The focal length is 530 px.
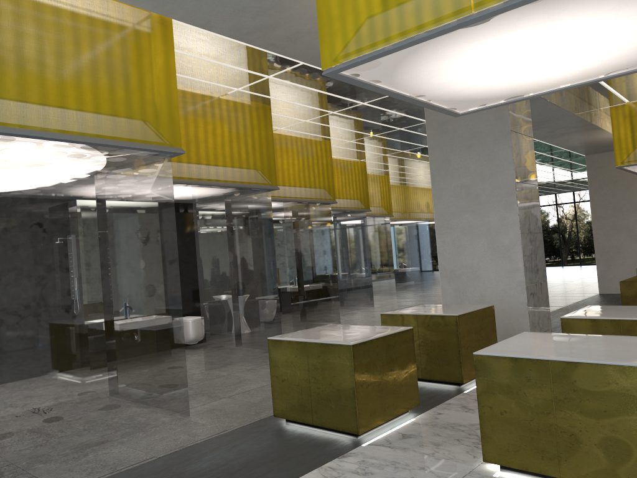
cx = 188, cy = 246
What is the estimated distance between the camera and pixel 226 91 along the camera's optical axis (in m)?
11.5

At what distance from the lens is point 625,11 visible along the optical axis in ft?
15.3

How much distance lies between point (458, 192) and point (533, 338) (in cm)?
607

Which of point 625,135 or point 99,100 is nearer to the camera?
point 99,100

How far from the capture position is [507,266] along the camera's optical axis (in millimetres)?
10401

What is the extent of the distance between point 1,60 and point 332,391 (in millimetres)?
5519

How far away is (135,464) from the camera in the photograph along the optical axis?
5995 millimetres

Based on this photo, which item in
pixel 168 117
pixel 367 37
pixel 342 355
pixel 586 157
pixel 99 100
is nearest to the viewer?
pixel 367 37

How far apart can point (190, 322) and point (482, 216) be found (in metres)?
7.10

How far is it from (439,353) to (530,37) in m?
4.99

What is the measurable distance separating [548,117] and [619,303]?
7.69 metres

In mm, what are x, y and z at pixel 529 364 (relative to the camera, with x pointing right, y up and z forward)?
(3088, -1066, 4826)

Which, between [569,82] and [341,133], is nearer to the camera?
[569,82]

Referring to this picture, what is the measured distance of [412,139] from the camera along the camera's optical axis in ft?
58.8

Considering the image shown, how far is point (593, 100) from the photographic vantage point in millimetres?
14450

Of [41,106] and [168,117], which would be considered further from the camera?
[168,117]

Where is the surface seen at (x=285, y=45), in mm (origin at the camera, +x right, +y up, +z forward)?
(1435, 3003, 7897)

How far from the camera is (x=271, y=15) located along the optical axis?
6.91 m

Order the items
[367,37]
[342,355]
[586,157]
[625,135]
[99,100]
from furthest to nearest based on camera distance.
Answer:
[586,157] > [625,135] > [99,100] > [342,355] > [367,37]

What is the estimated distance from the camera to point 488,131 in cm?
1058

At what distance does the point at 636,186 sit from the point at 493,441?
20.2m

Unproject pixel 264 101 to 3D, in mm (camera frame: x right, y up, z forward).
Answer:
(1754, 3407, 12398)

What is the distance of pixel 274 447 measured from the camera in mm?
6241
